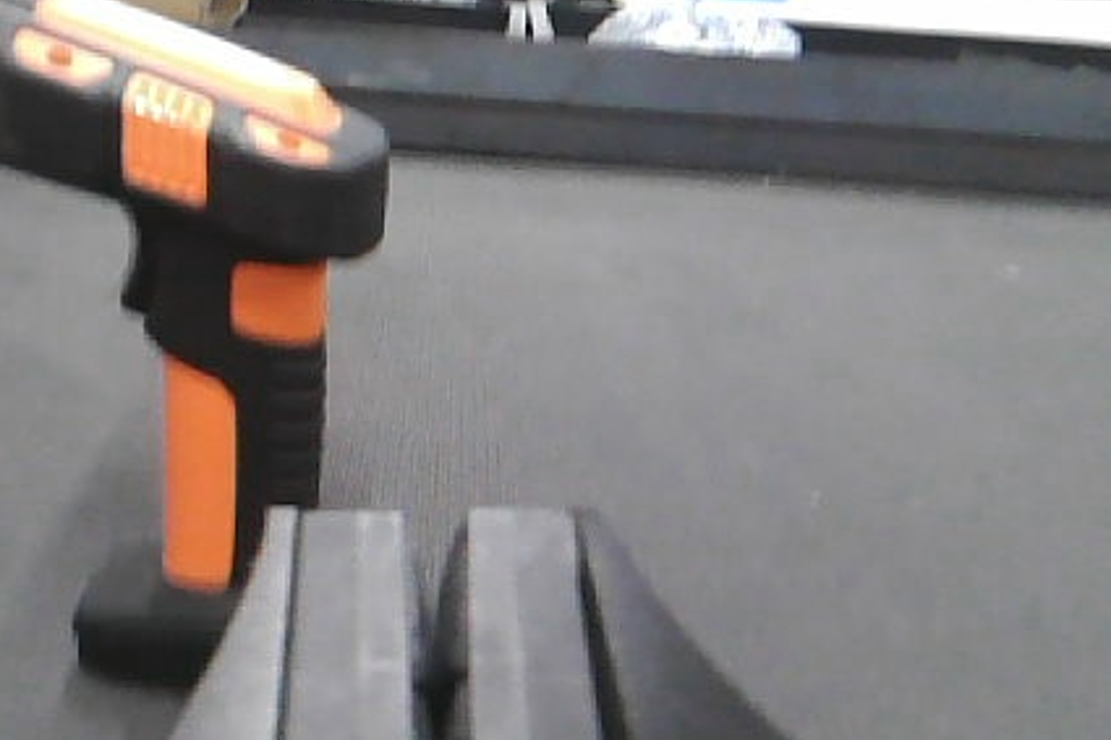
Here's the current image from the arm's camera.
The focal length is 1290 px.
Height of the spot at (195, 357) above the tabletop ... 9.9 centimetres
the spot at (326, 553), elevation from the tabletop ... 18.5 centimetres
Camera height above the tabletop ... 24.5 centimetres
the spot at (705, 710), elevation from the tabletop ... 18.7 centimetres
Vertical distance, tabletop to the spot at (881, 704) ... 0.0 centimetres
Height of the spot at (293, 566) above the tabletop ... 18.4 centimetres
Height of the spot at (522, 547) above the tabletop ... 18.6 centimetres
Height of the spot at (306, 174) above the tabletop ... 15.7 centimetres
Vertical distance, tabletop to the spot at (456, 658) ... 18.5 centimetres
